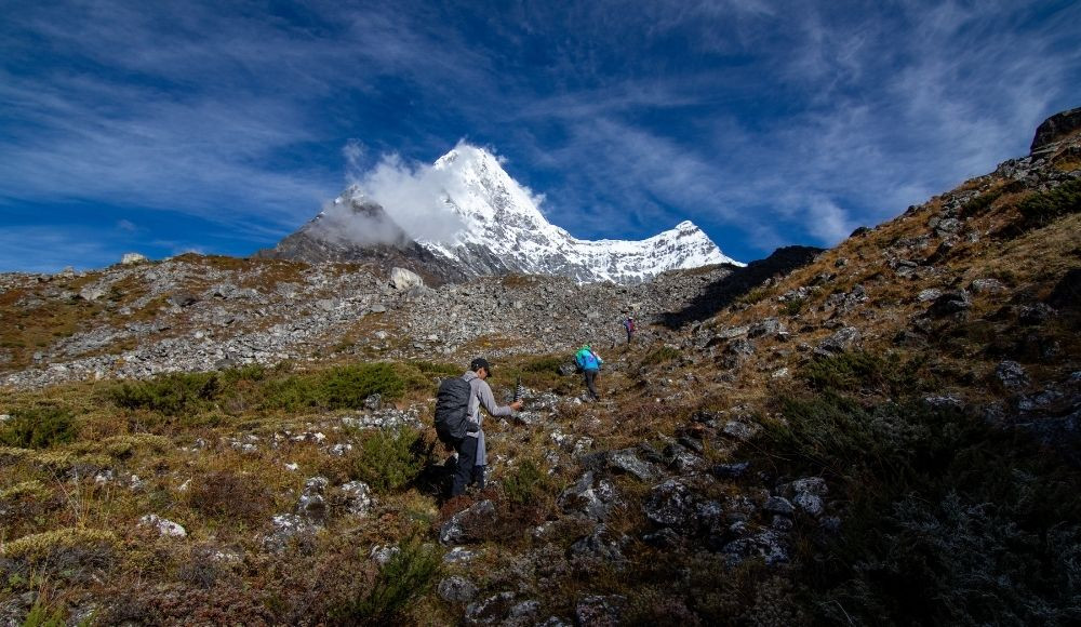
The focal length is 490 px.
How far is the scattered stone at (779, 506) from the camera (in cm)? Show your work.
Opposite edges: (764, 504), (795, 508)
Real span ≈ 35.9 cm
Span in the image = √((795 − 764)² + (508 − 504)²) = 31 px
Distance = focal length × real span ÷ span in the image = 490 × 35.9 ÷ 31 = 567.5 cm
